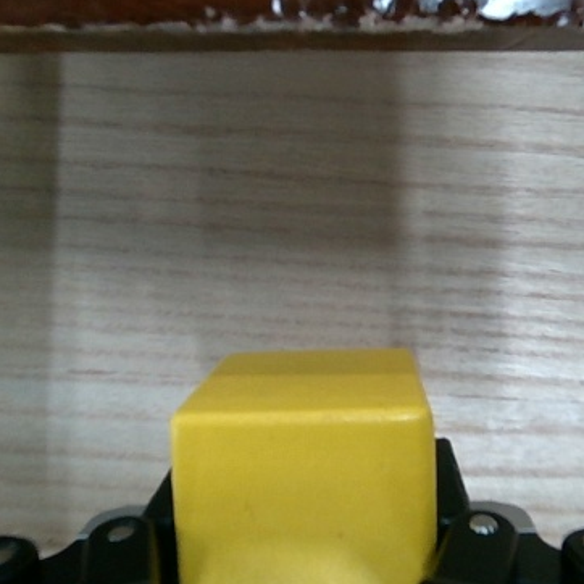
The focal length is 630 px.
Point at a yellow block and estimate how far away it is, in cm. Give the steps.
Pixel: (302, 449)
Endpoints: (173, 488), (434, 488)
Apparent size = 434 − 173 = 261 px
Real size ≈ 4.9 cm
Depth = focal length × real size / apparent size = 630 × 4.9 / 261 = 11.8 cm
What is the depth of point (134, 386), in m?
0.20
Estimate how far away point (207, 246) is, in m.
0.20
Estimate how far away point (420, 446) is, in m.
0.12
